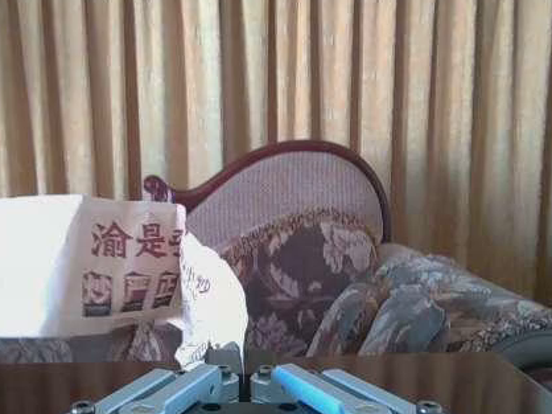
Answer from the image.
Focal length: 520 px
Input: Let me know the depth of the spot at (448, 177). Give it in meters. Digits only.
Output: 2.47
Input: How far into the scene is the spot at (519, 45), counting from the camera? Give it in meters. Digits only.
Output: 2.45
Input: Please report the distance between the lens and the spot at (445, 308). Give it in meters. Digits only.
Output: 1.17
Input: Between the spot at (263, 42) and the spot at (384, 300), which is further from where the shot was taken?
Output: spot at (263, 42)
